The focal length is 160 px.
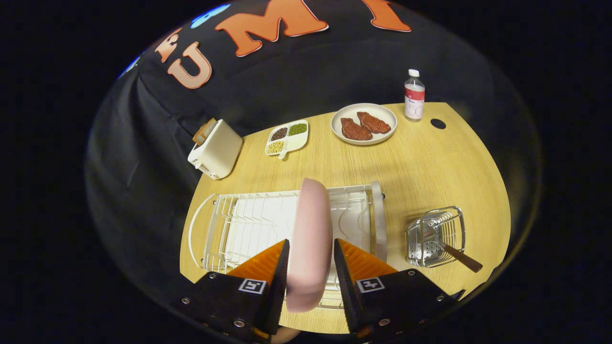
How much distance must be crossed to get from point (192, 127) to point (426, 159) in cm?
108.4

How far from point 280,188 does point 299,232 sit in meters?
0.287

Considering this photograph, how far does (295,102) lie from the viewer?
551 millimetres

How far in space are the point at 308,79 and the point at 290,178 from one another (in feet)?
1.339

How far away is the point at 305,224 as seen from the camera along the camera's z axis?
0.116 m

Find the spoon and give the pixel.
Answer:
[459, 257]

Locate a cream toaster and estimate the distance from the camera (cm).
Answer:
(216, 150), 43.9 cm

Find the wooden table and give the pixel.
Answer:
(421, 162)

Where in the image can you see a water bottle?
(414, 95)

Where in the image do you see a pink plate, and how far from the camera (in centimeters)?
(311, 229), 11.3 centimeters

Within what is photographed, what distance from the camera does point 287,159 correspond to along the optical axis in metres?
0.446

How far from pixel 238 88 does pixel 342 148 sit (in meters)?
0.513

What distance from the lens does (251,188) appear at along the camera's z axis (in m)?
0.428

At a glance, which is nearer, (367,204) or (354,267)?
(354,267)

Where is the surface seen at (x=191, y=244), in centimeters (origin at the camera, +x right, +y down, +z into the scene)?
(-43.1, 27.6, 39.6)

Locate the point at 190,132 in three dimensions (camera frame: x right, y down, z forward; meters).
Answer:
(-0.712, -0.310, 0.685)

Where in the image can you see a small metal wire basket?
[456, 215]

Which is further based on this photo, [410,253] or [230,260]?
[230,260]

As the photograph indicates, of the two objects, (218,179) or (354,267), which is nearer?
(354,267)

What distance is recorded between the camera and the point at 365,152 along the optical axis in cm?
36.4

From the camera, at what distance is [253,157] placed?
1.676ft

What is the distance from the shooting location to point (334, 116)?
446 mm

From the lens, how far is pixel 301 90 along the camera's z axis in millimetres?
494
